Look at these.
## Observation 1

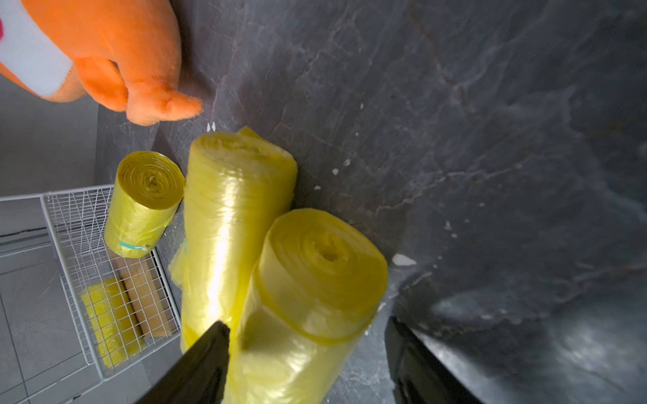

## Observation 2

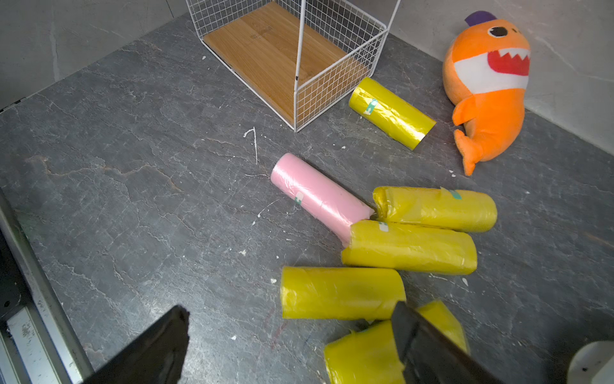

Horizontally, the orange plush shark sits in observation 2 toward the right.
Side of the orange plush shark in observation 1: left.
